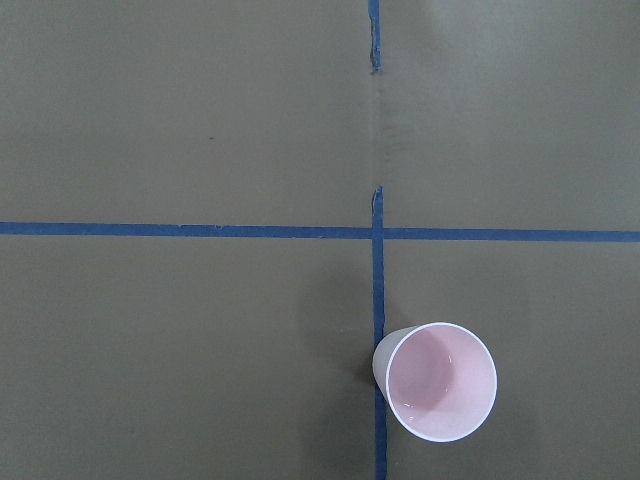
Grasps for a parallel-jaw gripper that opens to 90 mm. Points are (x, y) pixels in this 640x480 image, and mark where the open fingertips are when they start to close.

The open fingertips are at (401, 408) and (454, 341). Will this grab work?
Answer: No

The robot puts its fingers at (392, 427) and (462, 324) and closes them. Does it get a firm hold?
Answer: Yes

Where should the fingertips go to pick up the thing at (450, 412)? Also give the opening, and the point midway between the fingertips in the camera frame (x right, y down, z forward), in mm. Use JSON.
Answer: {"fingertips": [[404, 433], [451, 318]], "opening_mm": 90, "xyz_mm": [79, 96, 339]}

